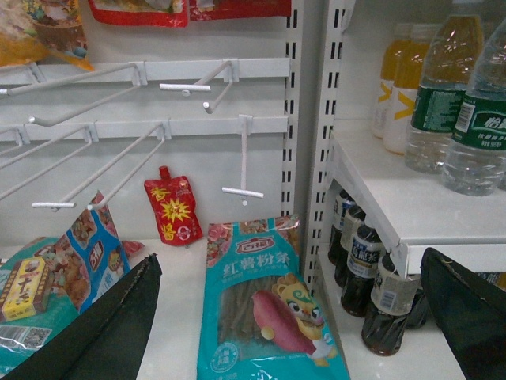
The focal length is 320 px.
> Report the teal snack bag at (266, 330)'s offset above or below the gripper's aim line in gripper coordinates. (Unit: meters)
down: 0.321
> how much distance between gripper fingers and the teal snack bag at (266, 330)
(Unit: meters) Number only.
0.388
